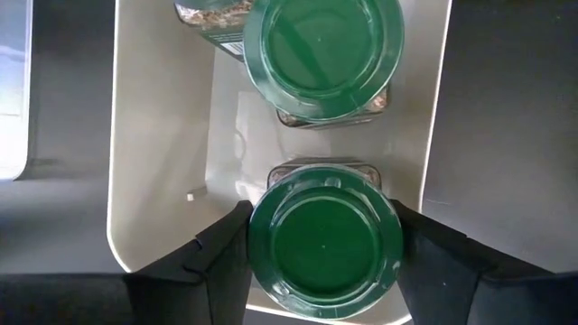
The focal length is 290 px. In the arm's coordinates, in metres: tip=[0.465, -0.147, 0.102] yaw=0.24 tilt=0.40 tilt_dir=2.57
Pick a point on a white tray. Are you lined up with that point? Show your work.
White tray: pixel (163, 162)
Spot straight below the gripper: (318, 216)
Gap right in the picture ~ -0.088 m
Gap up in the picture ~ 0.018 m
Picture right, in the arm's axes = (cos(yaw), sin(yaw)) = (cos(0.24), sin(0.24)) = (0.971, 0.238)
Picture up, in the arm's axes = (-sin(yaw), cos(yaw)) = (-0.238, 0.971)
Move = gap right * picture right + gap up * picture up = -0.088 * (0.971, 0.238) + 0.018 * (-0.238, 0.971) = (-0.090, -0.003) m
Target = tip + move = (0.465, -0.147) + (-0.090, -0.003) = (0.375, -0.150) m
Distance to move = sqrt((-0.090)**2 + (-0.003)**2) = 0.090 m
Lined up (within 0.02 m)? 0.090 >= 0.02, so no
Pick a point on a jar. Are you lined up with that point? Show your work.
Jar: pixel (322, 243)
Spot straight below the gripper: (318, 216)
Gap right in the picture ~ 0.007 m
Gap up in the picture ~ 0.000 m
Picture right, in the arm's axes = (cos(yaw), sin(yaw)) = (cos(0.24), sin(0.24)) = (0.971, 0.238)
Picture up, in the arm's axes = (-sin(yaw), cos(yaw)) = (-0.238, 0.971)
Move = gap right * picture right + gap up * picture up = 0.007 * (0.971, 0.238) + 0.000 * (-0.238, 0.971) = (0.007, 0.002) m
Target = tip + move = (0.465, -0.147) + (0.007, 0.002) = (0.472, -0.145) m
Distance to move = sqrt(0.007**2 + 0.002**2) = 0.007 m
Lined up (within 0.02 m)? 0.007 < 0.02, so yes
